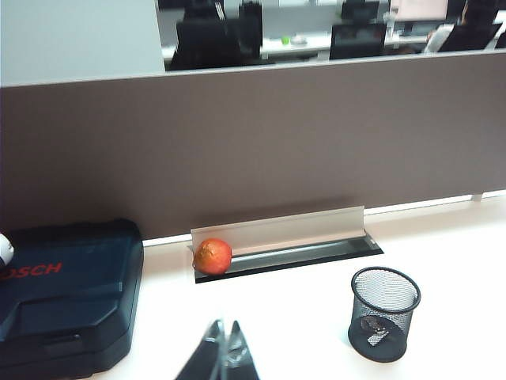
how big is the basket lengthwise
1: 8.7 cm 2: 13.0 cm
2
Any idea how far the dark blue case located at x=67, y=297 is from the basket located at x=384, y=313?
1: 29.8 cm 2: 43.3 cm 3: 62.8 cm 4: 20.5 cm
2
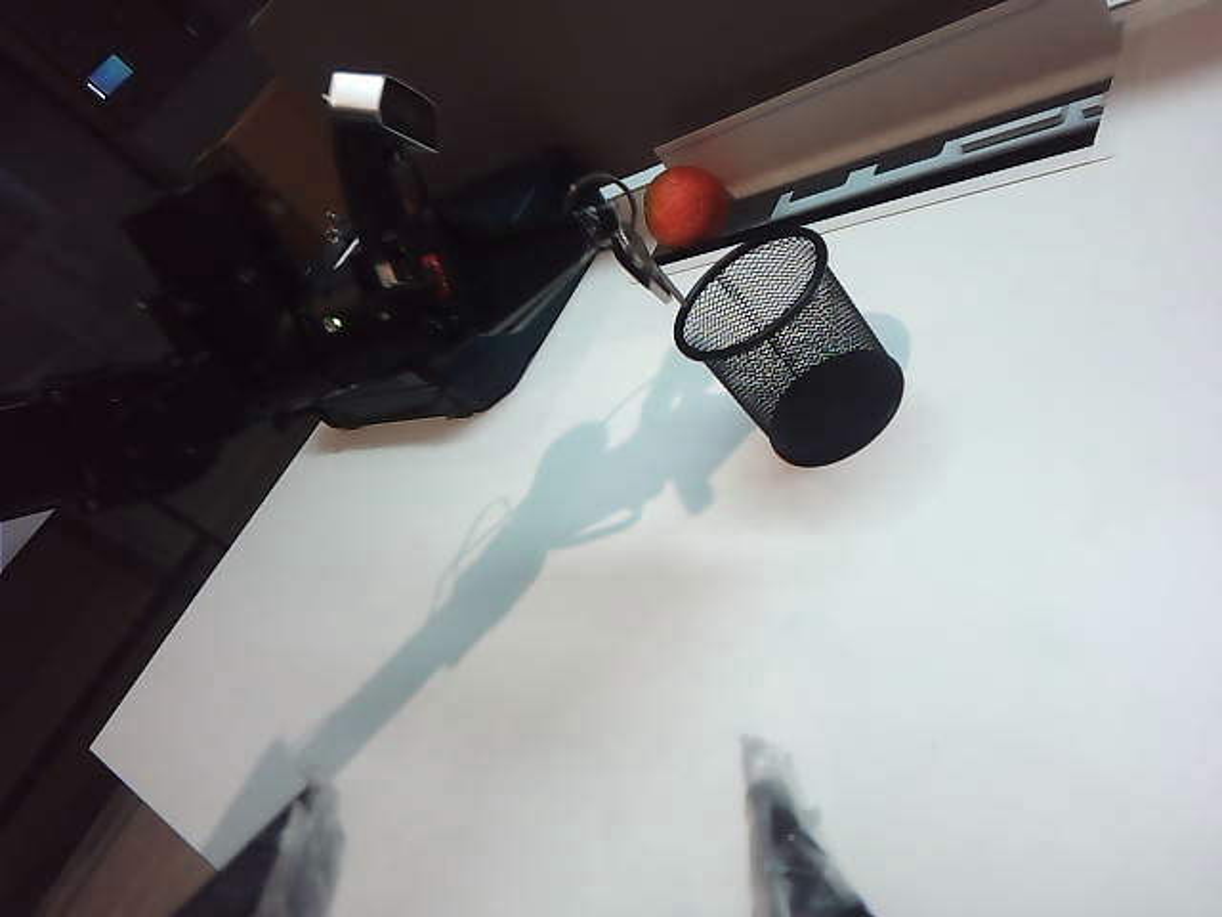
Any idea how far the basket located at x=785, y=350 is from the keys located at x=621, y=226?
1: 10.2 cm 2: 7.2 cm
1
